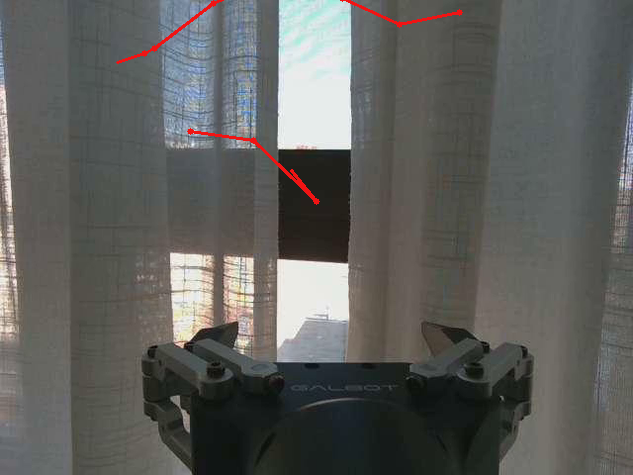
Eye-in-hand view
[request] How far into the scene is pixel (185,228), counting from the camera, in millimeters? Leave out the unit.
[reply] 394
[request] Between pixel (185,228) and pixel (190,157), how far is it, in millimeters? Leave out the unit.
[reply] 71
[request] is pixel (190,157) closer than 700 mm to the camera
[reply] Yes
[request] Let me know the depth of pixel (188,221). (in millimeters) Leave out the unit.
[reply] 393
